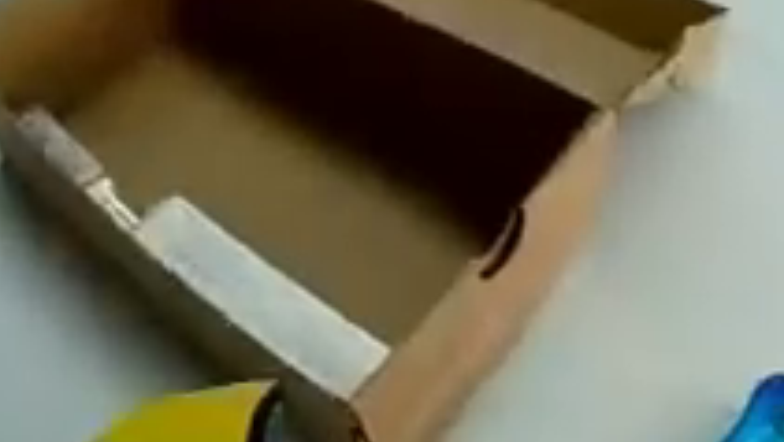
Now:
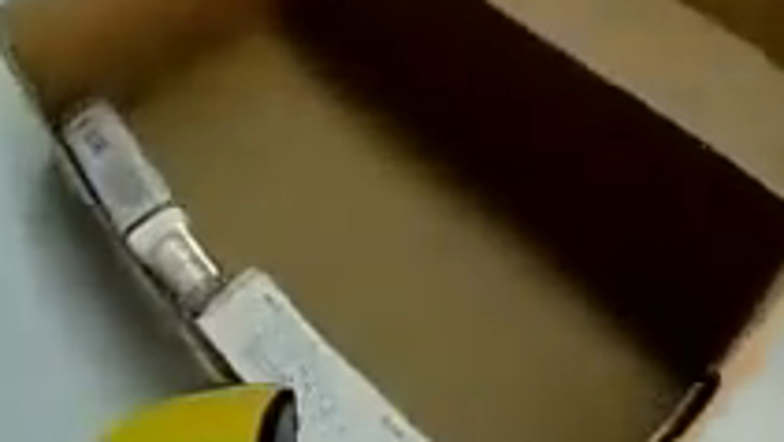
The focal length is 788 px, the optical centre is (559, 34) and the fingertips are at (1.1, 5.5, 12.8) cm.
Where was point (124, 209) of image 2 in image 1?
[75, 175]
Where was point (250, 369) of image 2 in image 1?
[179, 269]
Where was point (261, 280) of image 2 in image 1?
[181, 200]
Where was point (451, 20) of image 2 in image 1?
[324, 19]
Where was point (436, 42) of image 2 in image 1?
[305, 31]
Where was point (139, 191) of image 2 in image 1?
[82, 166]
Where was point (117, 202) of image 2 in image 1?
[69, 169]
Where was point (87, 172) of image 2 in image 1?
[41, 152]
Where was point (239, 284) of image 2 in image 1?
[165, 206]
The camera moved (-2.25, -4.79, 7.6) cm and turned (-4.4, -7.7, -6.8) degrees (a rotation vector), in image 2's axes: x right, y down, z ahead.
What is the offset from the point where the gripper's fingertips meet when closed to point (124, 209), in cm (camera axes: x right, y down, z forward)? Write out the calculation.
Same point in image 1: (75, 175)
Lens distortion: noticeable, but triangulation still works here
Corrected for the turn = (75, 175) rotated by (4.4, 7.7, 6.8) degrees = (205, 58)
Parallax in y = 58 - 209 = -151 px
Pixels from centre = 58 - 34 = 24 px
Depth = (focal length * move down - pixels from centre * move ahead) / parallax = (788 * (-4.79) - 24 * 7.6) / (-151) = (-3774.52 - 182.4) / (-151) = -3956.92 / (-151) = 26.2 cm
Right of the camera: about -16.6 cm
Down from the camera: about 6.7 cm
From the fingertips = (right, down, depth) - fingertips = (-16.6, 6.7, 26.2) - (1.1, 5.5, 12.8) = (-17.7, 1.2, 13.4) cm
Between the fingers? no
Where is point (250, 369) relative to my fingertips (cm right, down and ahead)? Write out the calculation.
Same point in image 1: (179, 269)
Lens distortion: too large to triangulate
Depth by eye: about 19.8 cm
Right of the camera: about -8.8 cm
Down from the camera: about 9.6 cm
From the fingertips = (right, down, depth) - fingertips = (-8.8, 9.6, 19.8) - (1.1, 5.5, 12.8) = (-9.9, 4.1, 7.0) cm
Between the fingers? no
